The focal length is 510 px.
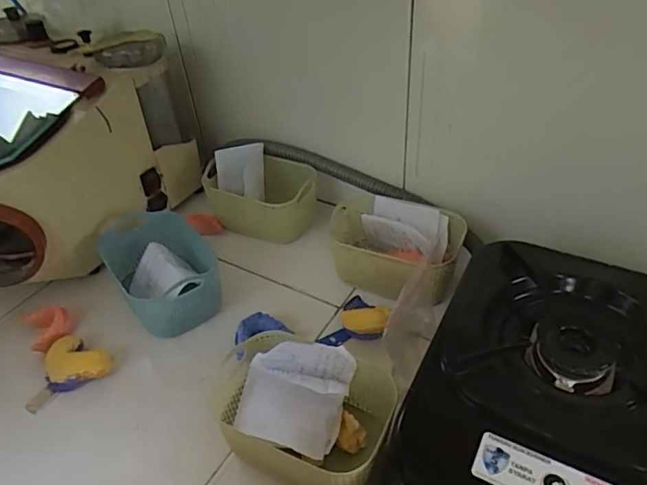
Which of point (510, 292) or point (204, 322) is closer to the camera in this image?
point (510, 292)

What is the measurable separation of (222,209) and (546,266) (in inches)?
17.80

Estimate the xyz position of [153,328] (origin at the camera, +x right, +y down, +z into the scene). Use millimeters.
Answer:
(-213, 107, 628)

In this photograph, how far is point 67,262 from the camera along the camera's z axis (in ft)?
2.303

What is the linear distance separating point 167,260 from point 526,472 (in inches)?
18.71

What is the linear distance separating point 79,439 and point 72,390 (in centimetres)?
6.0

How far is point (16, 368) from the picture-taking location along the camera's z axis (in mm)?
598

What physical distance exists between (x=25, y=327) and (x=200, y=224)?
277 mm

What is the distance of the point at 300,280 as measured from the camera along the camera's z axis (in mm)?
716

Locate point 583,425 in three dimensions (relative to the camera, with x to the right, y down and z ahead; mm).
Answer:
(212, 149, 417)

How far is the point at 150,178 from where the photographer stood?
752mm

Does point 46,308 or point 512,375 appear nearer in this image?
point 512,375

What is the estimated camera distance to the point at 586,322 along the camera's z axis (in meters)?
0.484

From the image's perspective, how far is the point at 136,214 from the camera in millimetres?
712

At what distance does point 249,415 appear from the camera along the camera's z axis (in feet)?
1.583

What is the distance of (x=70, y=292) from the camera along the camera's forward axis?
706mm

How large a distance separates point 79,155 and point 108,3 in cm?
37.5

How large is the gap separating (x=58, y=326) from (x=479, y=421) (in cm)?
51.0

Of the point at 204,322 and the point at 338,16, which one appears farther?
the point at 338,16

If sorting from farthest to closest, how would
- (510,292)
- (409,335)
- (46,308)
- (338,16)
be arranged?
1. (338,16)
2. (46,308)
3. (409,335)
4. (510,292)

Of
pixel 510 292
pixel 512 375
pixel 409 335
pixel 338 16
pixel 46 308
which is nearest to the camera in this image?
pixel 512 375

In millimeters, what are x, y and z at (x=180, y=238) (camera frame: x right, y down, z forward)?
(-200, -5, 708)

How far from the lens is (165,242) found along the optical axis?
70.4 cm
